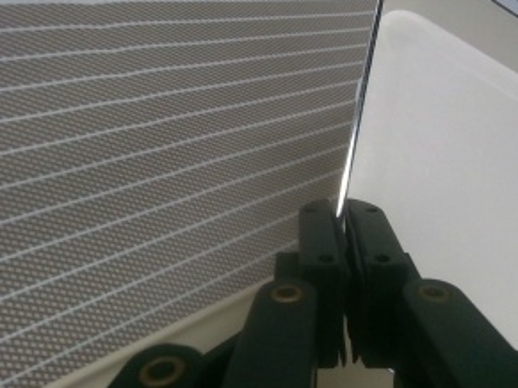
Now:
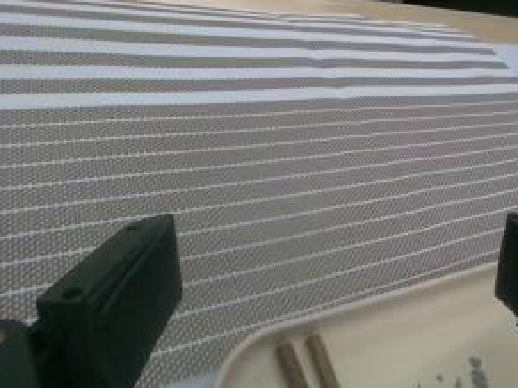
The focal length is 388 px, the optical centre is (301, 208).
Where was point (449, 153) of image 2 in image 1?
[259, 97]
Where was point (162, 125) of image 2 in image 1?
out of view
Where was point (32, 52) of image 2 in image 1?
out of view
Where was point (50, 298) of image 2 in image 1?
on the gripper
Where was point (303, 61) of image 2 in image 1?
out of view
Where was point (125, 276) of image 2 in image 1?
on the gripper
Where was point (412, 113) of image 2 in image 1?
[213, 30]
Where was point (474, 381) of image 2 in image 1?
out of view
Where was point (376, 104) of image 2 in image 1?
[155, 14]
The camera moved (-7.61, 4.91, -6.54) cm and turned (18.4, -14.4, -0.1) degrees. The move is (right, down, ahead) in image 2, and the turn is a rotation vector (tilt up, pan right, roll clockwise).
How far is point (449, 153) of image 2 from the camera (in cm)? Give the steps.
Same point in image 1: (259, 97)
Lens distortion: small
With the camera's turn undone = (259, 97) rotated by (-18.4, 14.4, 0.1) degrees = (358, 225)
Shift in x = 358 - 449 = -91 px
Pixels from centre = 358 - 301 = 57 px
Depth = (focal length * move right - pixels from centre * move ahead) / shift = (388 * (-7.61) - 57 * (-6.54)) / (-91) = (-2952.68 - (-372.78)) / (-91) = -2579.9 / (-91) = 28.4 cm
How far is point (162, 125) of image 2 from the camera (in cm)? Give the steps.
Same point in image 1: out of view, so can't triangulate
Depth by eye ≈ 21.8 cm
